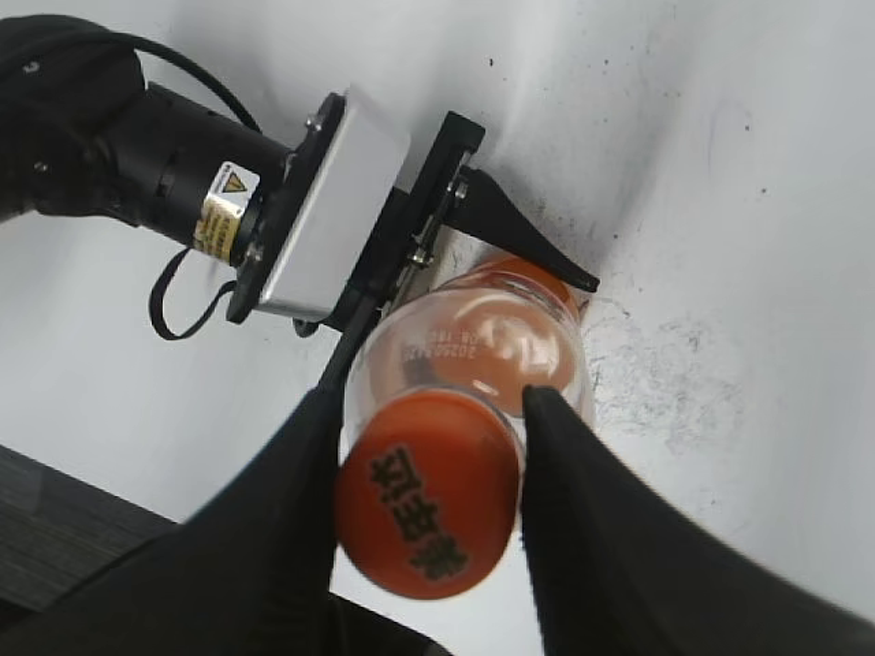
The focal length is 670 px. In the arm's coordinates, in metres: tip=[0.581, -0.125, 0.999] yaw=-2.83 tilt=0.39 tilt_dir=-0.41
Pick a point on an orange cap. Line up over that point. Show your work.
Orange cap: at (427, 488)
Spot straight below the gripper: (434, 443)
Error right in the image ≈ 0.004 m
Error up in the image ≈ 0.001 m
Image right, in the arm's axes = (cos(yaw), sin(yaw)) = (cos(-2.83), sin(-2.83)) = (-0.952, -0.307)
Image up, in the arm's axes = (-sin(yaw), cos(yaw)) = (0.307, -0.952)
Move = error right * image right + error up * image up = 0.004 * (-0.952, -0.307) + 0.001 * (0.307, -0.952) = (-0.004, -0.002) m
New position = tip + move = (0.581, -0.125) + (-0.004, -0.002) = (0.577, -0.127) m
Length of the move = sqrt((-0.004)^2 + (-0.002)^2) = 0.004 m
Lined up before the move (within 0.02 m)? 0.004 < 0.02, so yes
